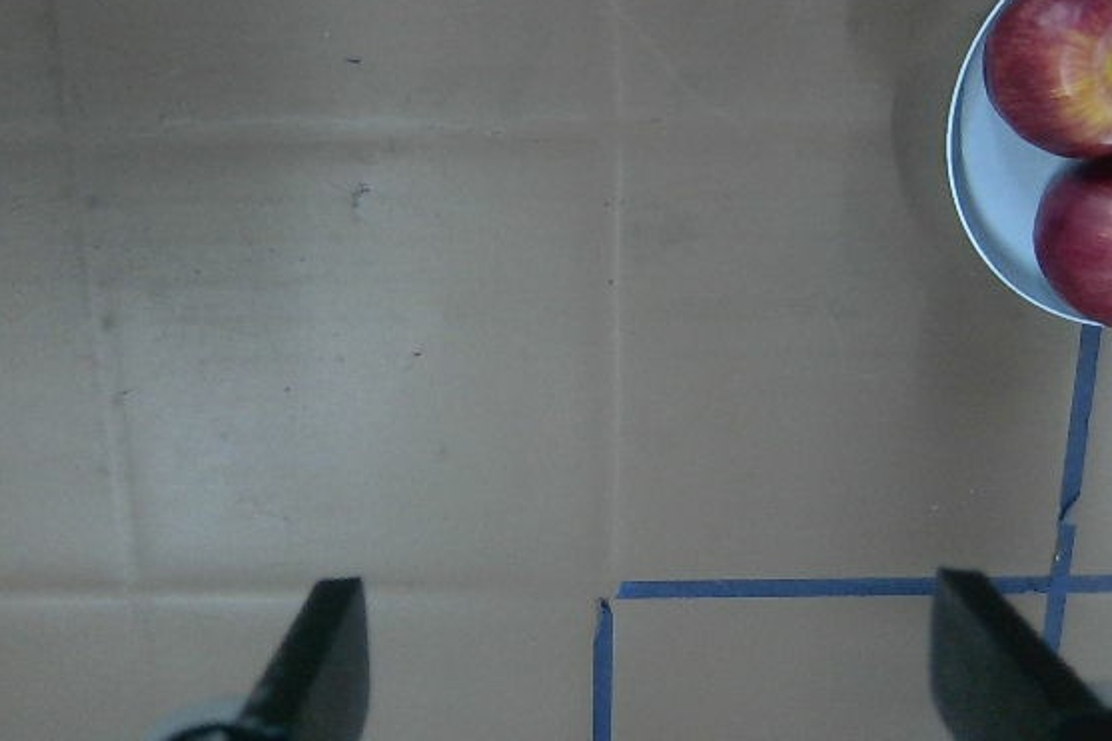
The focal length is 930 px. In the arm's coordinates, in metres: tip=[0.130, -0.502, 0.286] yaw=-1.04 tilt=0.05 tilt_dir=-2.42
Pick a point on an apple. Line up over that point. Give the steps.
Apple: at (1097, 56)
Spot straight below the gripper: (598, 292)
Offset right in the image ≈ 0.191 m
Offset up in the image ≈ 0.101 m
Image right, in the arm's axes = (cos(yaw), sin(yaw)) = (cos(-1.04), sin(-1.04)) = (0.506, -0.862)
Image up, in the arm's axes = (-sin(yaw), cos(yaw)) = (0.862, 0.506)
Move = offset right * image right + offset up * image up = 0.191 * (0.506, -0.862) + 0.101 * (0.862, 0.506) = (0.184, -0.114) m
New position = tip + move = (0.130, -0.502) + (0.184, -0.114) = (0.314, -0.616) m
Length of the move = sqrt(0.184^2 + (-0.114)^2) = 0.216 m
Already lined up (within 0.02 m)? 0.216 >= 0.02, so no
